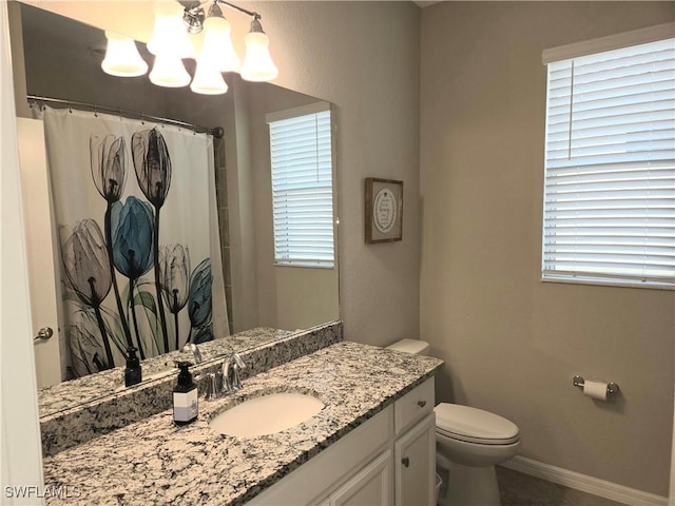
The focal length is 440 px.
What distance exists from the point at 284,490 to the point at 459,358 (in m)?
1.96

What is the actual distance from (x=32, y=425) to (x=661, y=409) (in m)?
2.66

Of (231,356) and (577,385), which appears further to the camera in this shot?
(577,385)

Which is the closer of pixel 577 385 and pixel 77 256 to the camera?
pixel 77 256

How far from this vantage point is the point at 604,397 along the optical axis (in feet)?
7.48

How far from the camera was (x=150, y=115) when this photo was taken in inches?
54.7

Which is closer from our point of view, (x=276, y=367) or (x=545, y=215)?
(x=276, y=367)

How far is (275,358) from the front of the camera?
1.79 m

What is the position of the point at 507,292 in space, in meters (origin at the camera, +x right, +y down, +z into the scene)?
(1.01, 0.23, 2.60)

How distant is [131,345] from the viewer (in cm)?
134

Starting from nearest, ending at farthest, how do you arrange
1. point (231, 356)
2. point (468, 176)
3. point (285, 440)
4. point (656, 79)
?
1. point (285, 440)
2. point (231, 356)
3. point (656, 79)
4. point (468, 176)

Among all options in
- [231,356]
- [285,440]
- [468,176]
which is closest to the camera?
[285,440]

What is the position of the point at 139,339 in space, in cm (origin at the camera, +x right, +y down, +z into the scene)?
(-62, 27, 137)

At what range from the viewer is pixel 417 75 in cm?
278

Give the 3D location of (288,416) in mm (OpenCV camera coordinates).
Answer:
(-167, 559, 1497)

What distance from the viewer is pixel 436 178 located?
9.20 feet

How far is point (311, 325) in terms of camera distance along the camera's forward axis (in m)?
2.01

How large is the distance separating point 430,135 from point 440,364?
1564 mm

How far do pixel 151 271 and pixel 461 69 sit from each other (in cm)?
219

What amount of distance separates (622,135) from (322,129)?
153cm

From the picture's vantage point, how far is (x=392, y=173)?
2.58 metres

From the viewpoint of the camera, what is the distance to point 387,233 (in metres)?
2.50

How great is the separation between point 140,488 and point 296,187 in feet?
4.34
